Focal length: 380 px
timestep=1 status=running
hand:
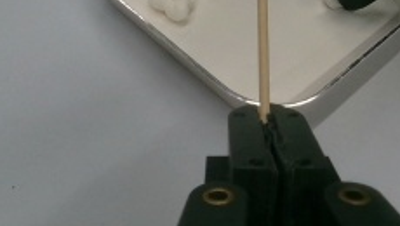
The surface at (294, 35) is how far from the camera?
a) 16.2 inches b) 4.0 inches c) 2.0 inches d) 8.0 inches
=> d) 8.0 inches
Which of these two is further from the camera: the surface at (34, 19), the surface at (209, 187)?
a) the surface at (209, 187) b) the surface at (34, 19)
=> b) the surface at (34, 19)
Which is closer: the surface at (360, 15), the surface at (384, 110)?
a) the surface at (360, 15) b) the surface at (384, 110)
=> b) the surface at (384, 110)
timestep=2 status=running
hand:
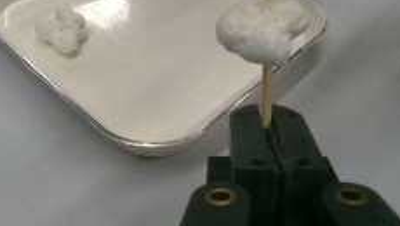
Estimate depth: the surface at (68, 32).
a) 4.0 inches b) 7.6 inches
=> b) 7.6 inches
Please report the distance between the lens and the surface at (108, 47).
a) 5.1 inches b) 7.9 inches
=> b) 7.9 inches
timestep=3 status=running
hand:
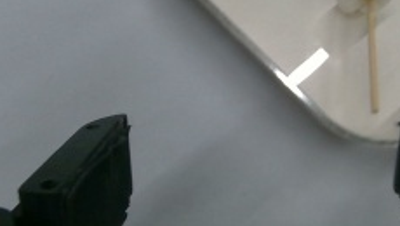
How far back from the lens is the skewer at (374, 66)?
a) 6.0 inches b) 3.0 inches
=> a) 6.0 inches
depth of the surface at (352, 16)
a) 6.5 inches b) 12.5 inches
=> a) 6.5 inches
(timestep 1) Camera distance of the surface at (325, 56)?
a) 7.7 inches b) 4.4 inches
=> a) 7.7 inches
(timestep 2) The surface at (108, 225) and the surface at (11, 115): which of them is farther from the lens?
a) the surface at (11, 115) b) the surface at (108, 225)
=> a) the surface at (11, 115)
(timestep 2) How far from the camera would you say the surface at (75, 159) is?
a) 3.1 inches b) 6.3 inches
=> b) 6.3 inches
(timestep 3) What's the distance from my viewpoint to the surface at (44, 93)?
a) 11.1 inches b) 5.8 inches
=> b) 5.8 inches
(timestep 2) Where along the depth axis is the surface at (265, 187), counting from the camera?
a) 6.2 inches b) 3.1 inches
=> b) 3.1 inches
